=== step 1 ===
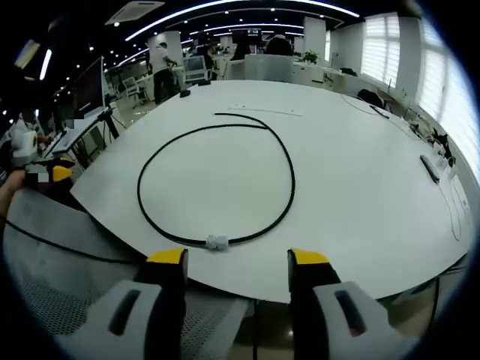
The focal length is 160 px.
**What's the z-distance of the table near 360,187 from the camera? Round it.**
approx. 28 centimetres

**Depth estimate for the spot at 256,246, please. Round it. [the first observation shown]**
approx. 22 centimetres

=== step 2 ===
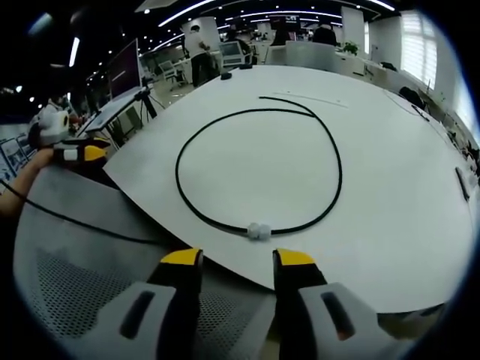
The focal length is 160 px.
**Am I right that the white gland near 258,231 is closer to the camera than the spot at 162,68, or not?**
yes

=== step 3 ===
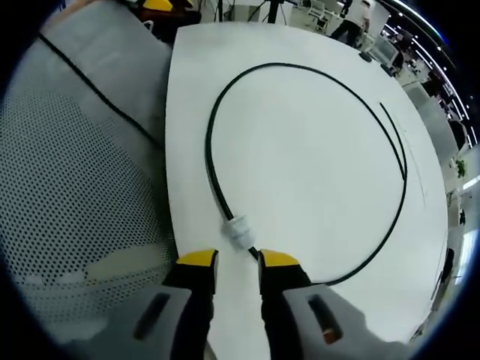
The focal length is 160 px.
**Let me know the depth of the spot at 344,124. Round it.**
approx. 21 centimetres

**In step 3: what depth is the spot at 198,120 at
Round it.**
approx. 19 centimetres

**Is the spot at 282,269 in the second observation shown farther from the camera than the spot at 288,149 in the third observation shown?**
no

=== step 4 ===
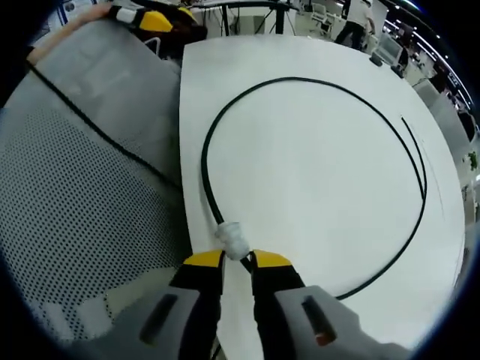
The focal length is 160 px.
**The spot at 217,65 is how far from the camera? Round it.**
approx. 27 centimetres

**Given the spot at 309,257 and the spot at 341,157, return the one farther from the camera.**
the spot at 341,157

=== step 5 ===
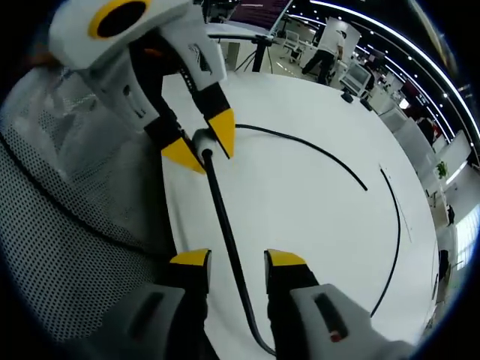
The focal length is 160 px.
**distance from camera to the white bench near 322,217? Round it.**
approx. 22 centimetres

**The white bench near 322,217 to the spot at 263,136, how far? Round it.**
approx. 18 centimetres

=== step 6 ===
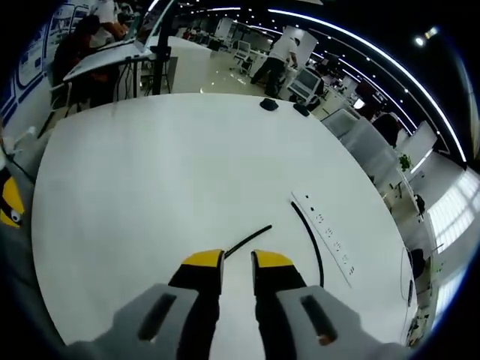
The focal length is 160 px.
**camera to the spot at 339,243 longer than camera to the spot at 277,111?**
no

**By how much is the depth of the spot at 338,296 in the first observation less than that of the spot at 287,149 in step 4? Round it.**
14 centimetres

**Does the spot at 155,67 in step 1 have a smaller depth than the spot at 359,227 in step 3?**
no

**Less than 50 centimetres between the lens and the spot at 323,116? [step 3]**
yes

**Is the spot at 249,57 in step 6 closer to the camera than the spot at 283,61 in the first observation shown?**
no

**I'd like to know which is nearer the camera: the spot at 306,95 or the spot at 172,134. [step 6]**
the spot at 172,134

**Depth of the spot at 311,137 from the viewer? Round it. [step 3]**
approx. 20 centimetres

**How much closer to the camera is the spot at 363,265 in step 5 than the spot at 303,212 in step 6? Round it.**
13 centimetres

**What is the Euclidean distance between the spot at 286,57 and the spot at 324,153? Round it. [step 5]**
approx. 514 centimetres

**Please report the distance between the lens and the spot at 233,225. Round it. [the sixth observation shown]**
approx. 25 centimetres

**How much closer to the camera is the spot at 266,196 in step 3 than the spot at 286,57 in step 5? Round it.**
345 centimetres

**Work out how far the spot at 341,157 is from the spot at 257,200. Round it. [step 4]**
approx. 13 centimetres

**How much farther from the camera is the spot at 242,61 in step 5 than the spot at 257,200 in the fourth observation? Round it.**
139 centimetres

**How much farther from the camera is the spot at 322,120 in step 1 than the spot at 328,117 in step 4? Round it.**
29 centimetres

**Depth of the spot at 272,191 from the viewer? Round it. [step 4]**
approx. 17 centimetres

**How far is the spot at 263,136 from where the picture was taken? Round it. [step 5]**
approx. 29 centimetres

